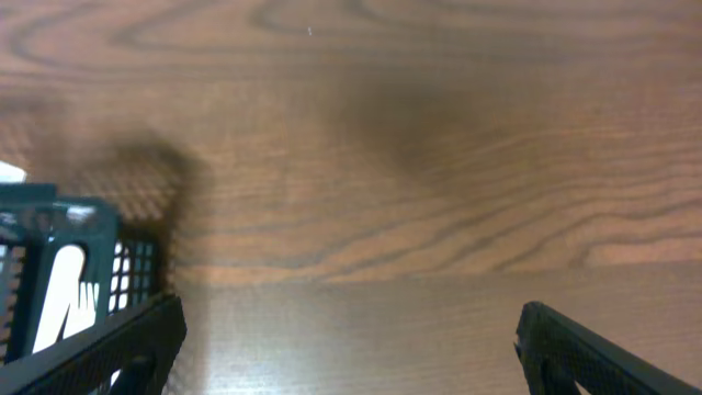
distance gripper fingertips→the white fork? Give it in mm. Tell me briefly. Estimated at 294 millimeters.
